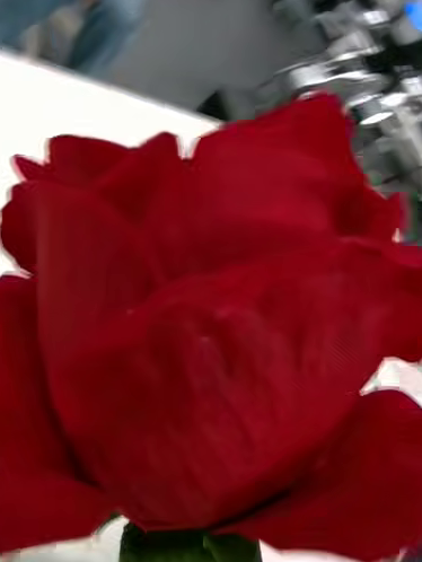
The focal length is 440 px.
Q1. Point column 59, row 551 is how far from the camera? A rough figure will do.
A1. around 0.3 m

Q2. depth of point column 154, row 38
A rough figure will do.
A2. around 2.5 m

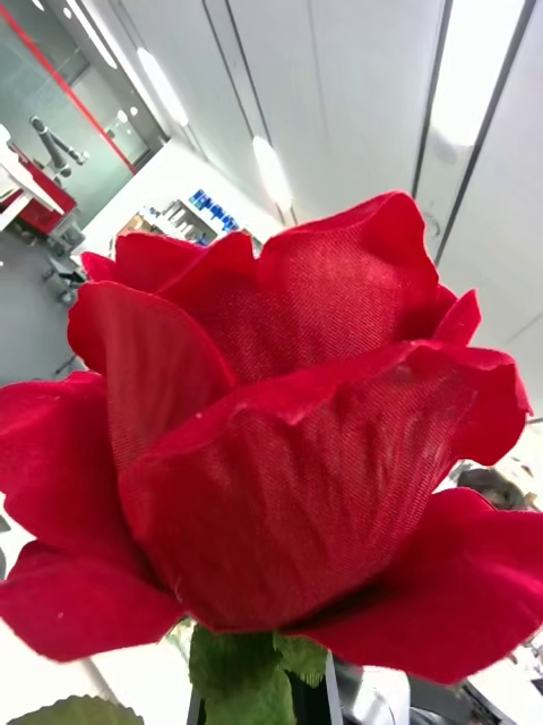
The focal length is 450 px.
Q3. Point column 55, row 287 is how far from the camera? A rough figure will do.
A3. around 5.1 m

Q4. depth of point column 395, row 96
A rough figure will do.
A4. around 2.7 m

